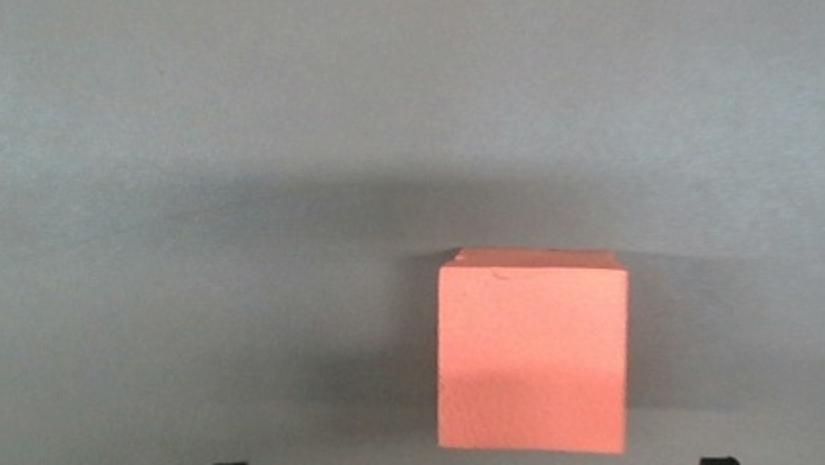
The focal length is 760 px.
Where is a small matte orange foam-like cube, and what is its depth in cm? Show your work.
Location: (533, 320)
Endpoints: (440, 348), (626, 352)
Size in the image = √((626 - 440)² + (352 - 348)²) = 186 px
Real size ≈ 5.9 cm
Distance from the camera = focal length × real size / size in the image = 760 × 5.9 / 186 = 24.1 cm
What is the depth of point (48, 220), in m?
0.315
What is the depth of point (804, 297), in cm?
29.3
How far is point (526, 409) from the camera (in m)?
0.243
